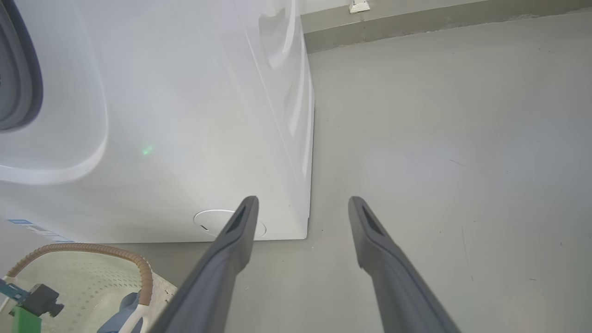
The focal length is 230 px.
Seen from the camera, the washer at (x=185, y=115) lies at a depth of 16.7 centimeters.
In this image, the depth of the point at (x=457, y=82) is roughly 52.0 centimeters.
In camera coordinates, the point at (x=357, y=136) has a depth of 48.6 centimeters.
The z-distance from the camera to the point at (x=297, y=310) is 30.4 centimeters.
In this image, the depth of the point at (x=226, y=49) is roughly 13.5 centimeters.
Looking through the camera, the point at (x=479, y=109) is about 45.4 centimeters away.
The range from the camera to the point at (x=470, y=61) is 55.7 centimeters.
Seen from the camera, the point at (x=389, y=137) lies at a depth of 46.3 centimeters.
